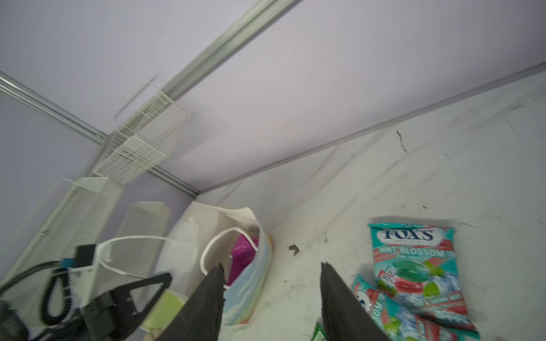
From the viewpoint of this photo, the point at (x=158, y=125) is 60 centimeters away.
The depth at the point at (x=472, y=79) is 44 centimeters.
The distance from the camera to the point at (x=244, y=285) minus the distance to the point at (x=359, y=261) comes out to -7 centimeters.
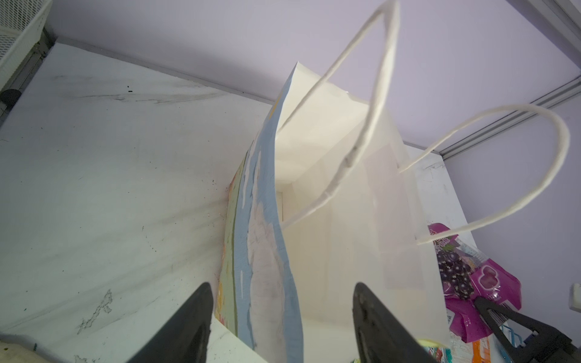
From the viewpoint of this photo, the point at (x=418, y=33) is 42 centimeters away.
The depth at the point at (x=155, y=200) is 34 centimeters.
